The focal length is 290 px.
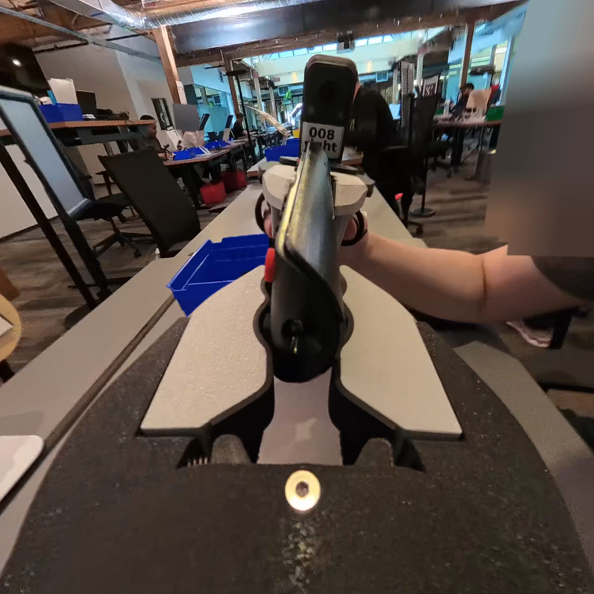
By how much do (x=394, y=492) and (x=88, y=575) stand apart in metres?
0.046

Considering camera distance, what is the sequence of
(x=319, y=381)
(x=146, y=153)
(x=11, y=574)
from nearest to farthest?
1. (x=11, y=574)
2. (x=319, y=381)
3. (x=146, y=153)

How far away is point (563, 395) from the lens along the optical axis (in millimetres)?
1108

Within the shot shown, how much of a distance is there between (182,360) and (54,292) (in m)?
3.130

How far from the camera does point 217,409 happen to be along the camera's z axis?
0.068 m

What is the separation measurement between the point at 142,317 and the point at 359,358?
0.605 m

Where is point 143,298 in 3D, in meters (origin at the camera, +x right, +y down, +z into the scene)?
(-0.343, 0.001, 0.664)

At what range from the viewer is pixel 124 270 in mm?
2682

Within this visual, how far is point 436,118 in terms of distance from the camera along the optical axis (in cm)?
434.8

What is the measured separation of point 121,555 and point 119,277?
279.9 cm

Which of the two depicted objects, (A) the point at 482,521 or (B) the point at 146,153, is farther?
(B) the point at 146,153

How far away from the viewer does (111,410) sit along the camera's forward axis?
0.068 m

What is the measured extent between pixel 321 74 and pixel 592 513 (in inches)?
16.64

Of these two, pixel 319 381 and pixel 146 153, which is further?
pixel 146 153

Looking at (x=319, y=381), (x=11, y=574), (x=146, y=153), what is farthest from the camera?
(x=146, y=153)

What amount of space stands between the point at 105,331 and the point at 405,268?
1.792 feet

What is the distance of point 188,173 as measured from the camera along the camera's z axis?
415.6 centimetres

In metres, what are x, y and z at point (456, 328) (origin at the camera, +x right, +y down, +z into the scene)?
(0.250, 0.049, 0.445)

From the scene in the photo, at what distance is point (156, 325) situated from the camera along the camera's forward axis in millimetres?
561

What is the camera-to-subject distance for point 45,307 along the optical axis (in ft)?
7.493

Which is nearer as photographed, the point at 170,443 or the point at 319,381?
the point at 170,443

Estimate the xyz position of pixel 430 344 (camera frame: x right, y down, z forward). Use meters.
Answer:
(0.040, 0.014, 0.085)

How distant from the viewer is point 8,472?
13.26 inches
